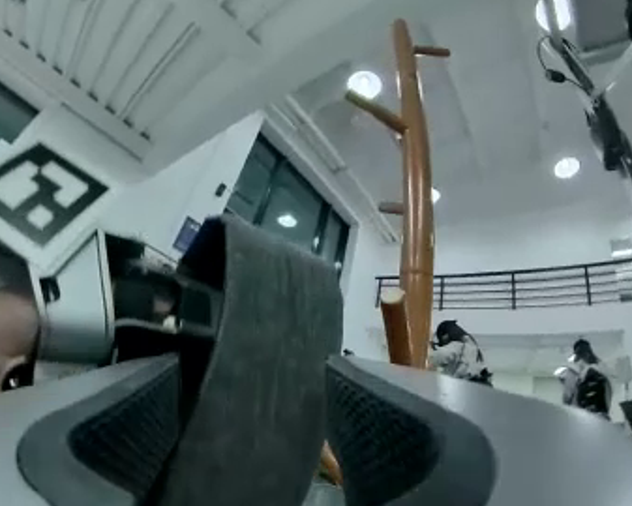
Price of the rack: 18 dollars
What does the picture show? Gripper fingers hold a dark grey item in a white indoor space, with a brown pegged post, a black railing, ceiling lights and two people in the background.
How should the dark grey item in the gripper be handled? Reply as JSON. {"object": "dark grey item", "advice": "Keep a firm, even grip on both sides and move it slowly, clear of nearby objects."}
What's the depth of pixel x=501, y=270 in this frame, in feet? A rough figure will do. Roughly 16 ft.
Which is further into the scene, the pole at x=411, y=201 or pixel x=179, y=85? Pixel x=179, y=85.
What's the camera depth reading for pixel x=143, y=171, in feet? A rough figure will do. Roughly 9 ft.
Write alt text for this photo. Low-angle view from a gripper holding a dark grey item in a bright, high-ceilinged indoor space.
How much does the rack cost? The rack costs 18 dollars.
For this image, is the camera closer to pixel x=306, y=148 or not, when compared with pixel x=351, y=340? Yep.
